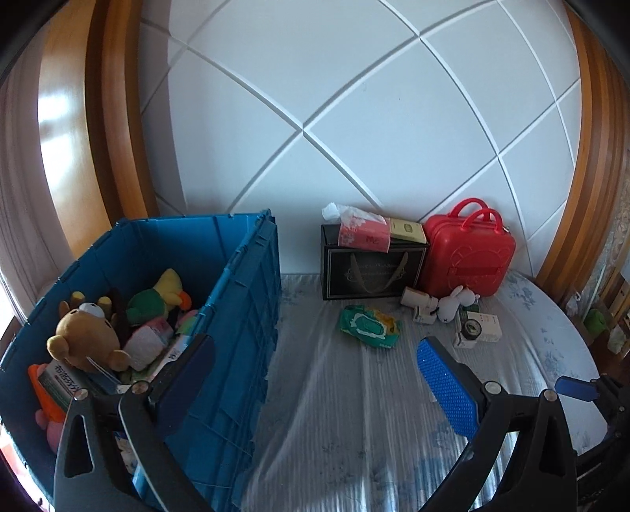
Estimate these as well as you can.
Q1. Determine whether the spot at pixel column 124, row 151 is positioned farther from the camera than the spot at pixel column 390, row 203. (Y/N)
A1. N.

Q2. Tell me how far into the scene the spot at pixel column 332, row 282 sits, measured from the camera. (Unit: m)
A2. Somewhere near 0.64 m.

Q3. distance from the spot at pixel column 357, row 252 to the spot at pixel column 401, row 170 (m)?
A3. About 0.26 m apart.

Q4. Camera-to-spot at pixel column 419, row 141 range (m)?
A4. I'd say 0.54 m.

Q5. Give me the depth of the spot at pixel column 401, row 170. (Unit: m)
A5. 0.59 m or so.

